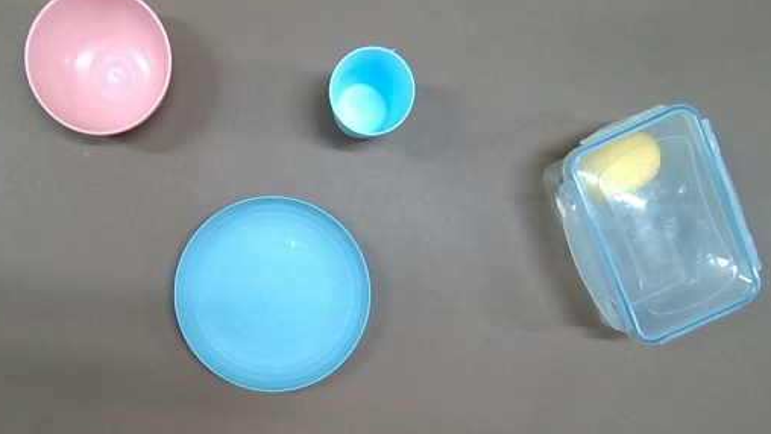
> Say the pink bowl at (99, 47) is blown leftward. Does it drift toward the edge or the middle of the image?
the edge
> To look directly at the pink bowl at (99, 47), should a person sharing the camera's viewpoint turn left or right?
left
